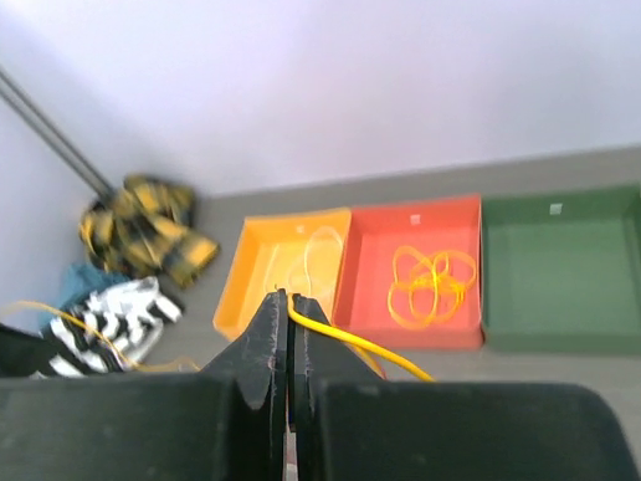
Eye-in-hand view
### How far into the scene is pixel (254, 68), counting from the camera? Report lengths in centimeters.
71.7 cm

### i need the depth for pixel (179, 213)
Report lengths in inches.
35.8 in

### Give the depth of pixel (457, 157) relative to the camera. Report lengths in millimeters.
785 mm

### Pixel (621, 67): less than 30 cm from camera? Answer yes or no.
no

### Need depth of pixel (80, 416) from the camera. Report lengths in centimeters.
3.2 cm

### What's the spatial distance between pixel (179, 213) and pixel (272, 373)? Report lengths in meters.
0.866 m

